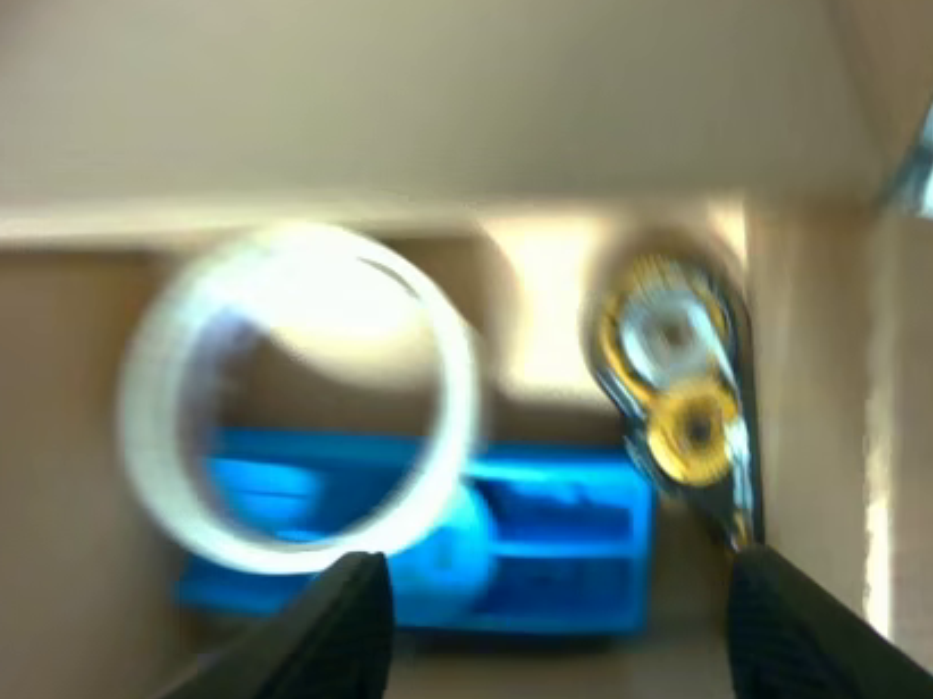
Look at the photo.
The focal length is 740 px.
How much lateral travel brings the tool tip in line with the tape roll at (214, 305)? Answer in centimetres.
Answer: 9.8 centimetres to the left.
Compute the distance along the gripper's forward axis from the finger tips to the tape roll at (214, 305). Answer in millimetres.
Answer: About 121 millimetres.
